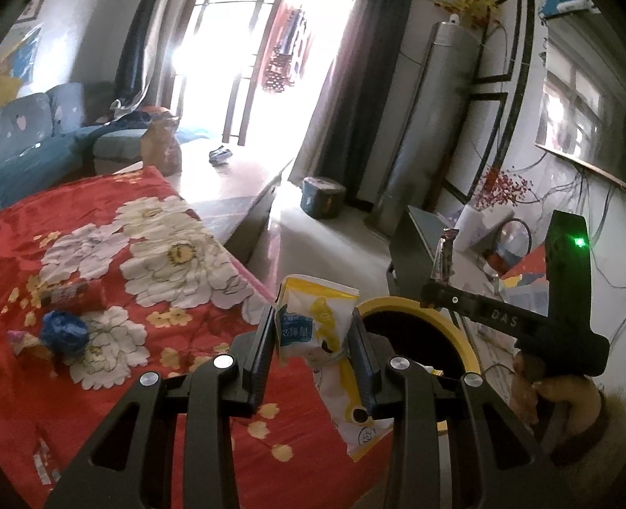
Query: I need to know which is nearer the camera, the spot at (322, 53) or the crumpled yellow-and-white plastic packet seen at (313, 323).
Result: the crumpled yellow-and-white plastic packet seen at (313, 323)
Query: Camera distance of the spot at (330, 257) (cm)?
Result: approximately 148 centimeters
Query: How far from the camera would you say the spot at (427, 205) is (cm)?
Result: approximately 179 centimeters
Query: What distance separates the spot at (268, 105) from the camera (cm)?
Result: approximately 247 centimeters
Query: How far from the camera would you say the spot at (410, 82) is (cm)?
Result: approximately 151 centimeters
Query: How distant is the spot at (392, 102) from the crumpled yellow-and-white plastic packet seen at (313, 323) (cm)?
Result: approximately 206 centimeters
